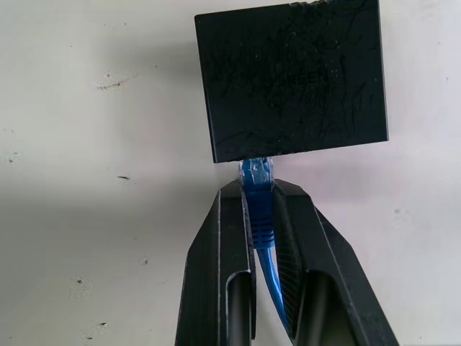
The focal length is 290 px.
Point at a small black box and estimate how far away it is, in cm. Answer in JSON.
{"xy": [293, 79], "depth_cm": 7.7}
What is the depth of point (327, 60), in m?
0.076
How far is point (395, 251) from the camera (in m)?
0.117
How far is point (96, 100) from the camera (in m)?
0.102
